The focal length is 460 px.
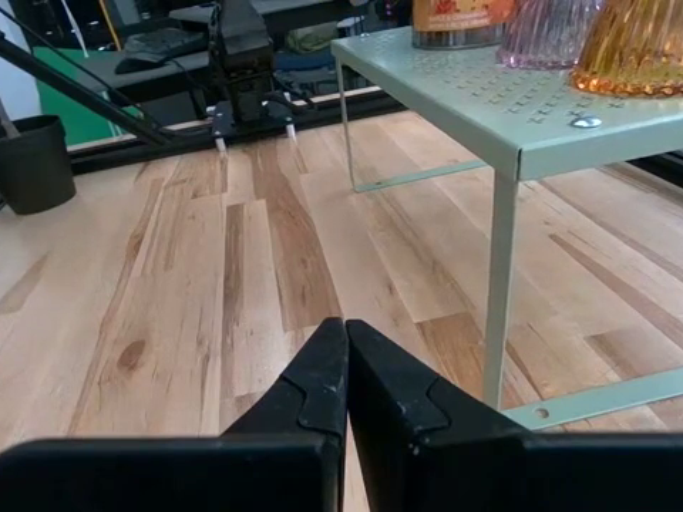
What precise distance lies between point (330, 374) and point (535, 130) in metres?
0.134

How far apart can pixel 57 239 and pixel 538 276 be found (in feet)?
1.597

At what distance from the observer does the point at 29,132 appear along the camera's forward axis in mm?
540

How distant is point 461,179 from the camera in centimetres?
49.6

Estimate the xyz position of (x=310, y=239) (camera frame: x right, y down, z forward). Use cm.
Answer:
(-2.9, -1.5, 43.0)

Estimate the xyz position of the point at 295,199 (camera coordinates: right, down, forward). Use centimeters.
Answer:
(-5.2, -6.1, 50.6)

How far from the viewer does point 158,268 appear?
41.7 cm

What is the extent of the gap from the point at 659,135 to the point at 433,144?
0.439 m

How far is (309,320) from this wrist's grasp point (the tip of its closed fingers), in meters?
0.227

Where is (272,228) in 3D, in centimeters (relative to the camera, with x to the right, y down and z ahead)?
(-6.9, -2.8, 45.8)

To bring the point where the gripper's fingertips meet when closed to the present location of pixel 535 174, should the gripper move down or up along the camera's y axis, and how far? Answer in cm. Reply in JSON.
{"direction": "up", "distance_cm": 4.7}

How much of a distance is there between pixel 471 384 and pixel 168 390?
0.613 feet

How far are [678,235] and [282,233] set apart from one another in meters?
0.323

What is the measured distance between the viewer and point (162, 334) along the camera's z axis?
337 millimetres

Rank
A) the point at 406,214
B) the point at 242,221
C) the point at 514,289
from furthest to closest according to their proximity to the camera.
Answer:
the point at 242,221 → the point at 406,214 → the point at 514,289

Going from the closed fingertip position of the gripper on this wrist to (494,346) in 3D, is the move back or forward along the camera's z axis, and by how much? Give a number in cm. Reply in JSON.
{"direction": "forward", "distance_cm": 10.4}

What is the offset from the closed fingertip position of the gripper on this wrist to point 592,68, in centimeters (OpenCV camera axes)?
(10.1, -9.7, 9.0)

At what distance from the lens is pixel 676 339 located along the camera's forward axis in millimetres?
282

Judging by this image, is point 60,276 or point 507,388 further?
point 60,276

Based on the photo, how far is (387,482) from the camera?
7.3 cm

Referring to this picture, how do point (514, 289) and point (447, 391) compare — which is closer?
point (447, 391)

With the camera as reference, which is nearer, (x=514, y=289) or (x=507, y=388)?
(x=507, y=388)

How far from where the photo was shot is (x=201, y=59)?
107.6 cm

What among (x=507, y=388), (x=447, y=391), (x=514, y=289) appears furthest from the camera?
(x=514, y=289)

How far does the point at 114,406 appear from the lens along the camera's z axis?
0.282 meters

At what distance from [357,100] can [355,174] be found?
0.839 ft

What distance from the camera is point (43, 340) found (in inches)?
13.61
